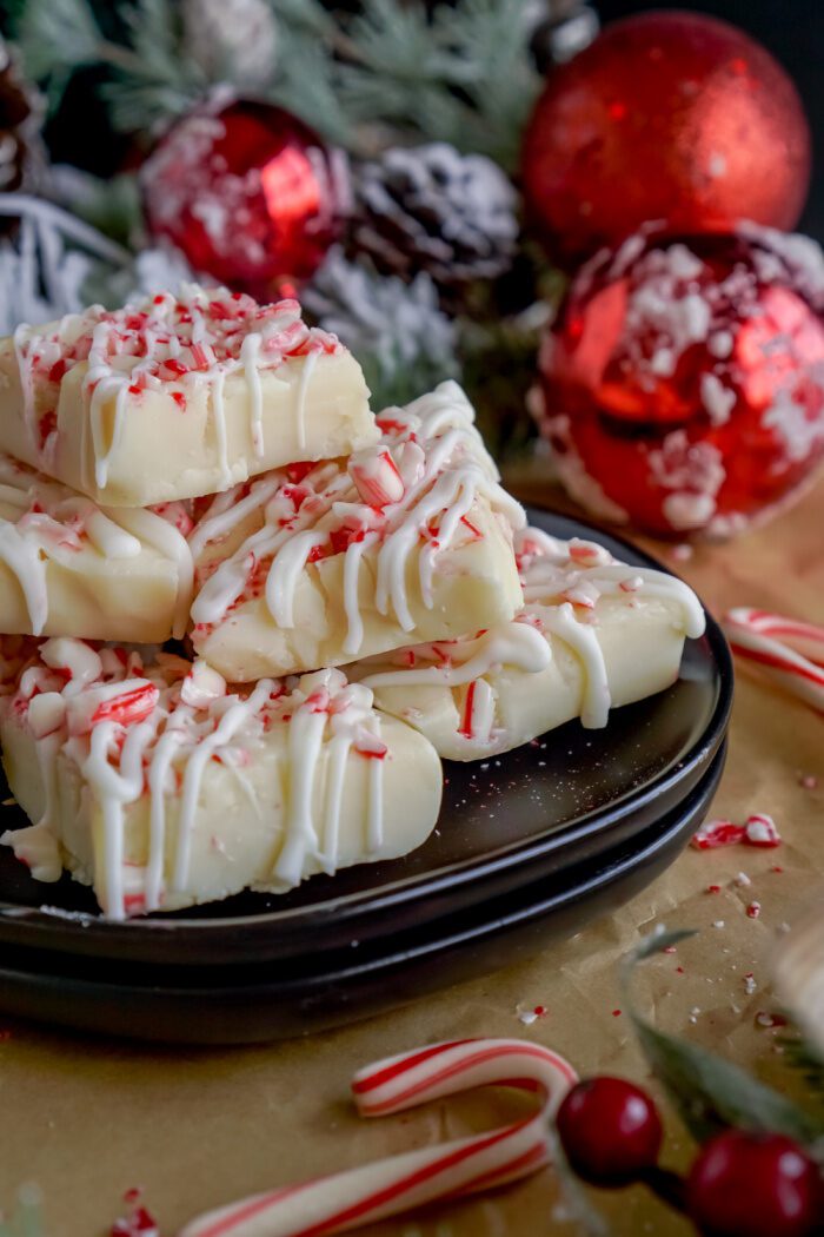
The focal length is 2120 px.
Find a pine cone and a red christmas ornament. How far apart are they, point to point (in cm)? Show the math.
Pine cone: at (434, 215), depth ≈ 39.5 cm
Red christmas ornament: at (664, 137), depth ≈ 37.7 cm
Gap in the image plane ≈ 4.2 cm
Depth gap = 39.5 - 37.7 = 1.8 cm
Straight-line distance = sqrt(gap in the image plane^2 + depth gap^2) = sqrt(4.2^2 + 1.8^2) = 4.6 cm
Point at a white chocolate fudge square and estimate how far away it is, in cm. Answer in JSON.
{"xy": [543, 652], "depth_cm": 27.6}
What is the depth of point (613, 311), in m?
0.360
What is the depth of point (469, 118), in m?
0.432
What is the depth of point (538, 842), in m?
0.265
